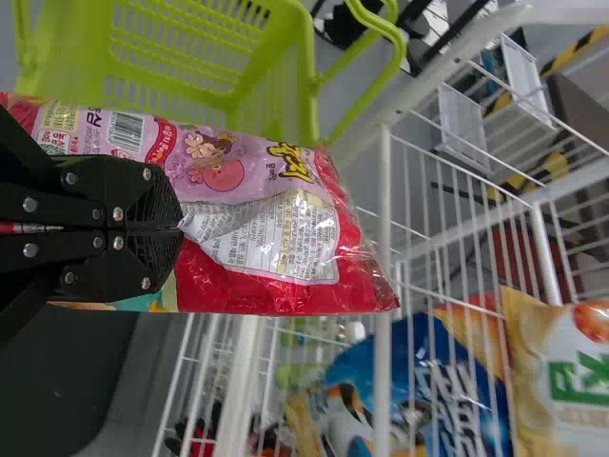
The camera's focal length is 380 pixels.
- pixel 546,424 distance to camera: 12.1 inches
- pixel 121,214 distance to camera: 5.2 inches
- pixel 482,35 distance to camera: 11.8 inches
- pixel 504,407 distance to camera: 13.7 inches
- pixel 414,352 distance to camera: 15.0 inches
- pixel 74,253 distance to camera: 4.4 inches
